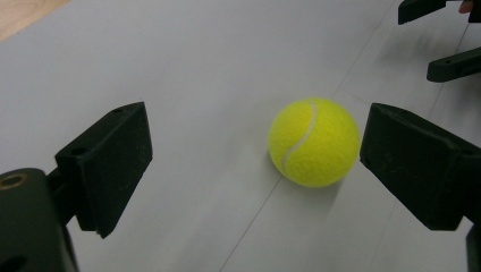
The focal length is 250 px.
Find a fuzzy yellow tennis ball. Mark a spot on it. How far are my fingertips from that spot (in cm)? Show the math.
Where the fingertips would meet: pixel (251, 125), depth ≈ 10.8 cm
Fuzzy yellow tennis ball: pixel (314, 141), depth ≈ 15.8 cm
Forward = object depth − fingertip depth = 15.8 − 10.8 = 5.0 cm
Right of the fingertips ≈ 4.3 cm
Down from the fingertips ≈ 0.8 cm
Total distance = √(forward² + right² + down²) = √(5.0² + 4.3² + 0.8²) = 6.6 cm
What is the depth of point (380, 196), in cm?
21.0
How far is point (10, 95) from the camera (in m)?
0.220
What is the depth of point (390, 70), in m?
0.273
